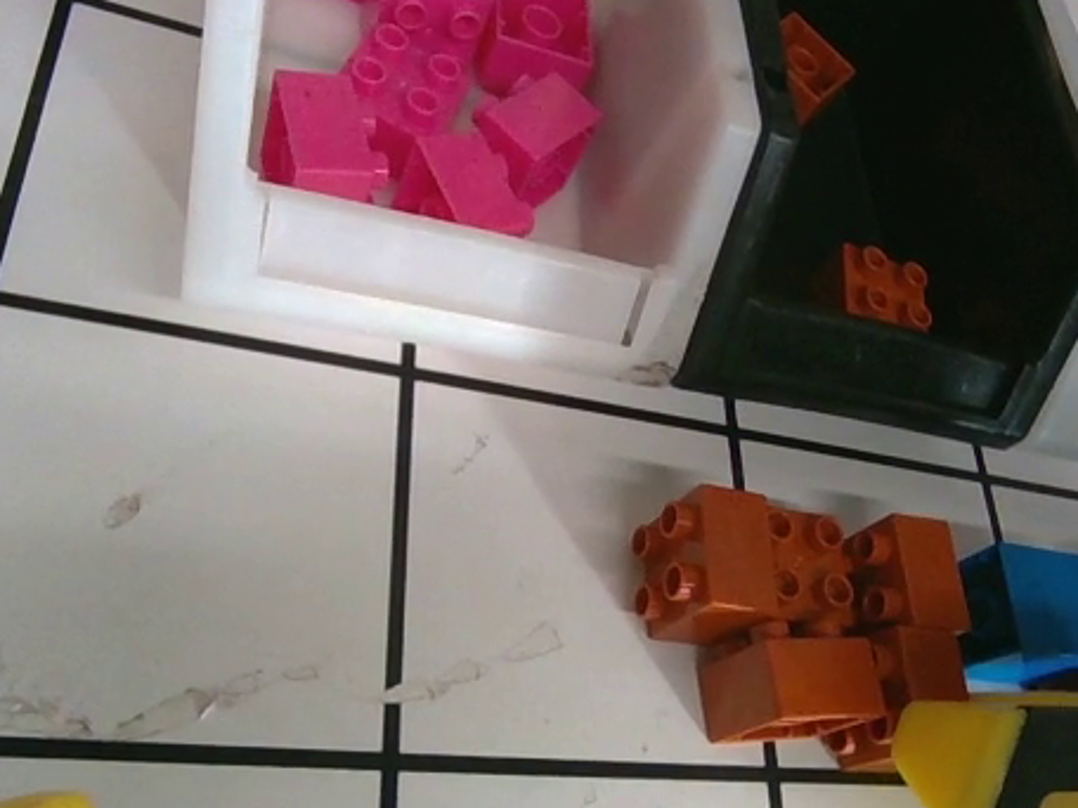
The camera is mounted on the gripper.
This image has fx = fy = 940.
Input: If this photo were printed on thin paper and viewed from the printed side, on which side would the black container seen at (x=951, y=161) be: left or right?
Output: Right
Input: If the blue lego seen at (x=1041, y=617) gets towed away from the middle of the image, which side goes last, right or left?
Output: Left
